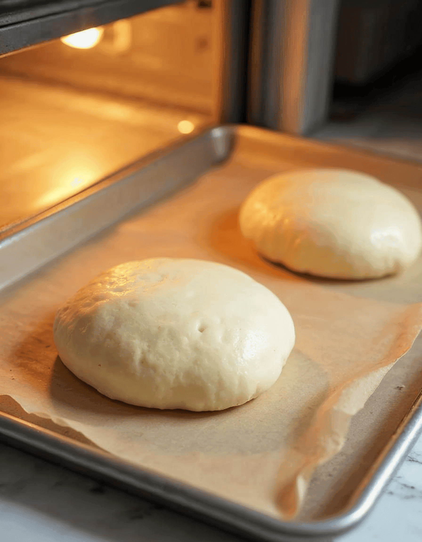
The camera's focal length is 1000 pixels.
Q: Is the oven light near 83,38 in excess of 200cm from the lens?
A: No
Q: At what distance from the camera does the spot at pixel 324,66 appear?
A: Roughly 110.3cm
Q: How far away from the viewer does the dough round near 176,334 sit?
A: Roughly 70.6cm
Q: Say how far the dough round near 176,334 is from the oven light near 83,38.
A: Roughly 39.0cm
